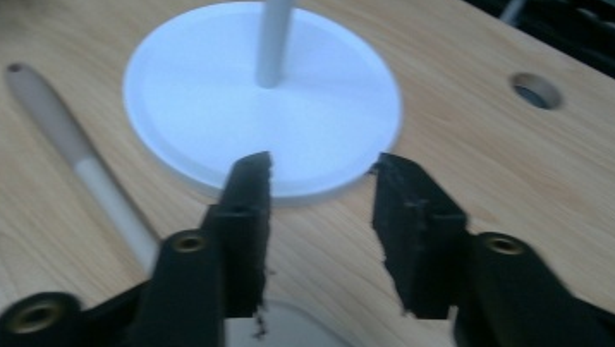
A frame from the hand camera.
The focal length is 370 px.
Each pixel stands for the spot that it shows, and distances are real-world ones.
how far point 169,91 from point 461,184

8.7 in.

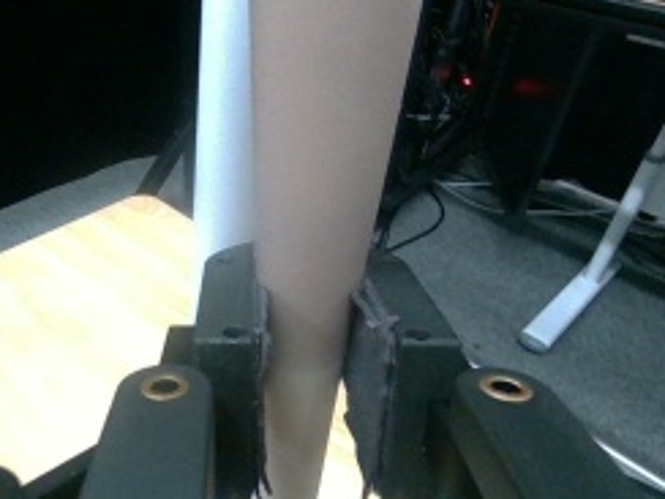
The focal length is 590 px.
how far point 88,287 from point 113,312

1.8 in.

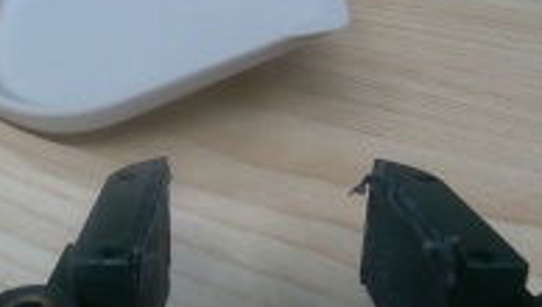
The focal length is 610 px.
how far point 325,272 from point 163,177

2.2 in.

